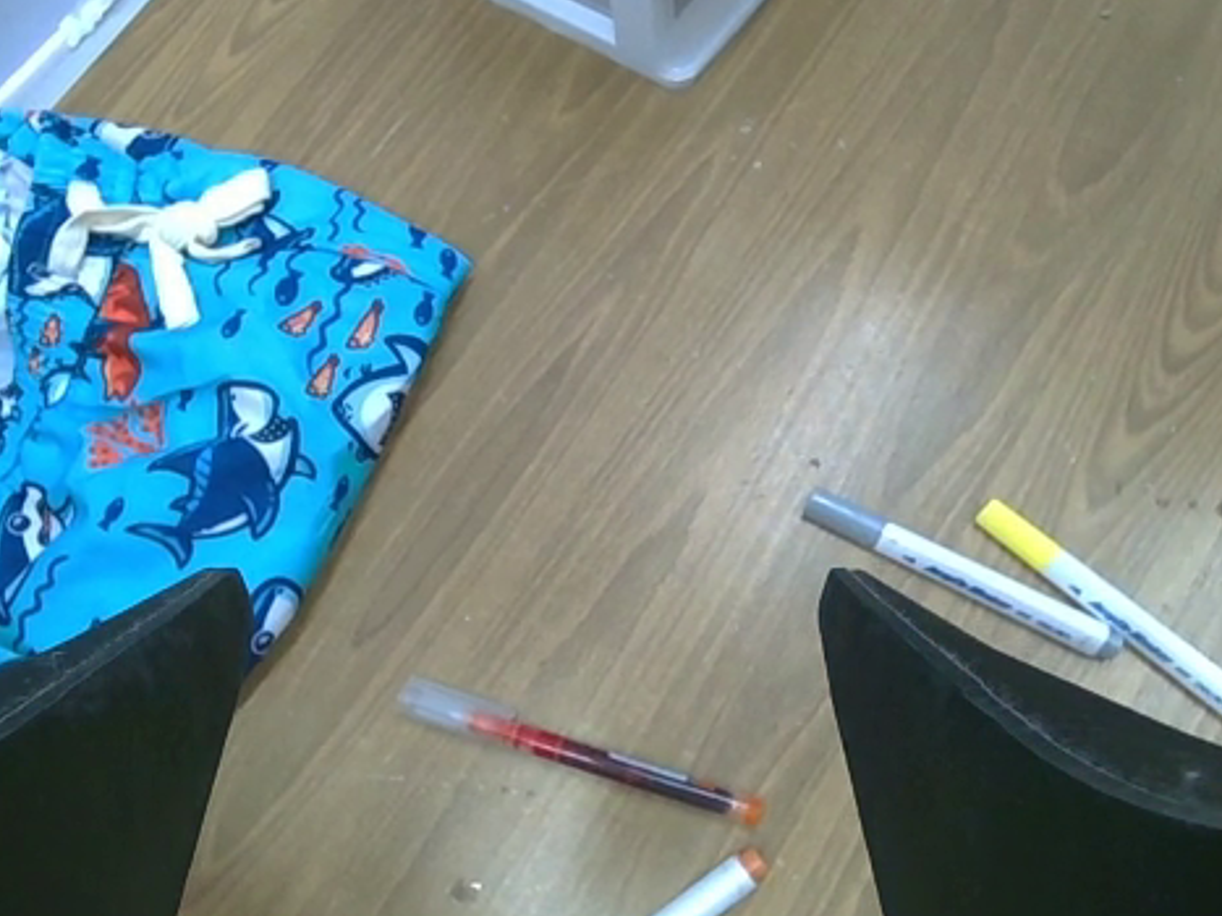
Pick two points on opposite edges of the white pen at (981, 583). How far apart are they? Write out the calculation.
Physical size ≈ 12.2 cm
Edge pixels: (810, 500), (1118, 650)
Size in the image = √((1118 − 810)² + (650 − 500)²) = 343 px
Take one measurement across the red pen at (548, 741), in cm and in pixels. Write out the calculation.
Physical size ≈ 14.4 cm
Edge pixels: (400, 692), (763, 813)
Size in the image = √((763 − 400)² + (813 − 692)²) = 383 px
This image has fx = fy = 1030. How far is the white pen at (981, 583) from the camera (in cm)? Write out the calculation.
Distance from the camera = focal length × physical size / size in the image = 1030 × 12.2 / 343 = 36.6 cm
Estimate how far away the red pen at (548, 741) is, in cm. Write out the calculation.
Distance from the camera = focal length × physical size / size in the image = 1030 × 14.4 / 383 = 38.7 cm
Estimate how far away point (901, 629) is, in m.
0.117
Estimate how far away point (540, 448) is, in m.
0.428
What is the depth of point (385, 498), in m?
0.430
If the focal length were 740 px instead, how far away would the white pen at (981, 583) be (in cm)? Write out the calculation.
Distance from the camera = focal length × physical size / size in the image = 740 × 12.2 / 343 = 26.3 cm
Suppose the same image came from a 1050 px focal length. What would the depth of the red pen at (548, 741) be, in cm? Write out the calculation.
Distance from the camera = focal length × physical size / size in the image = 1050 × 14.4 / 383 = 39.5 cm
